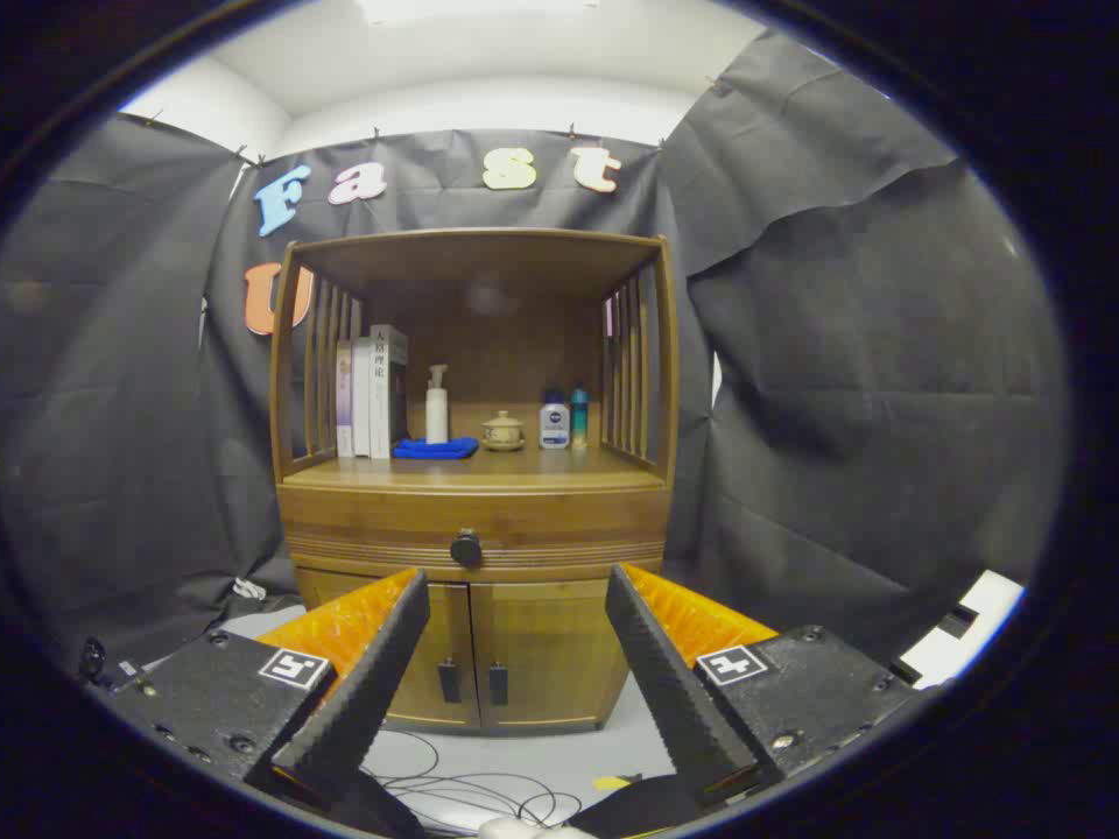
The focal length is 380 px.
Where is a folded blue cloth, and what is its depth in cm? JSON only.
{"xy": [436, 451], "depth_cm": 66.8}
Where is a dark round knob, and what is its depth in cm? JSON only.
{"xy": [466, 548], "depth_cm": 44.3}
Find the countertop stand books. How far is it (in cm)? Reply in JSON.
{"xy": [371, 394], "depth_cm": 63.9}
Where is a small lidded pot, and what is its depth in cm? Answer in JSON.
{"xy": [502, 431], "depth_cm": 74.1}
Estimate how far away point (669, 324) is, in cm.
45.4
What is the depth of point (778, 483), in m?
0.77
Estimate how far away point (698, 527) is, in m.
1.08
